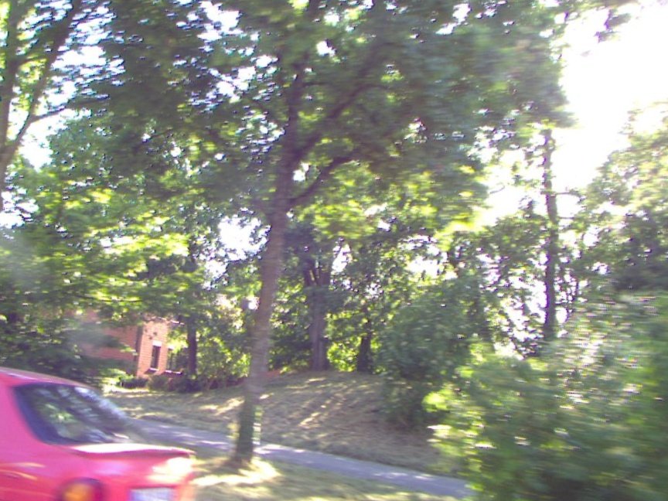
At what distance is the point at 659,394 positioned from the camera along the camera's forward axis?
7063mm

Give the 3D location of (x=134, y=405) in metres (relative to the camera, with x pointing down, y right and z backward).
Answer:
(4.46, -5.95, -22.14)

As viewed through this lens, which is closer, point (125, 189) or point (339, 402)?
point (125, 189)

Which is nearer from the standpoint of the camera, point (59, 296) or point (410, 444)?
point (59, 296)

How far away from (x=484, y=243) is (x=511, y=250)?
1.49 metres

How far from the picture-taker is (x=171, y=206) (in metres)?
14.4

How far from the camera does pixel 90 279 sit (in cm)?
1255

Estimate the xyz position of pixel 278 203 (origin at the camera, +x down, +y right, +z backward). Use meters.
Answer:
(-0.67, -0.83, -11.49)

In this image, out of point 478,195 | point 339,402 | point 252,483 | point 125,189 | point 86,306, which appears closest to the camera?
point 478,195

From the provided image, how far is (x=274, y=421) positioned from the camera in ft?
67.9

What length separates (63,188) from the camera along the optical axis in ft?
42.2

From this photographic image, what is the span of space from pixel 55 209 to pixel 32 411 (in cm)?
942

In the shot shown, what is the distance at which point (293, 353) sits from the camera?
3159 centimetres

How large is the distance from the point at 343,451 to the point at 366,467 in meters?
1.50

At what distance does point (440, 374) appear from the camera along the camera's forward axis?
18877 mm

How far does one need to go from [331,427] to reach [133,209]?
8124 mm

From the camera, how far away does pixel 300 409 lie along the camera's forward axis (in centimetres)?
2177

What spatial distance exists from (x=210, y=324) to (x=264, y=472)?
16820 mm

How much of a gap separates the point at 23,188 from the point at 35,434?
1079 cm

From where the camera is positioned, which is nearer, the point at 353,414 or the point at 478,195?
the point at 478,195

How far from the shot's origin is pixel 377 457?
57.1 feet

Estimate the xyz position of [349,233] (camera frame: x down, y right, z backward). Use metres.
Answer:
(-0.31, 0.25, -15.06)

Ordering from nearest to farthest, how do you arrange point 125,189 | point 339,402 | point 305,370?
point 125,189, point 339,402, point 305,370
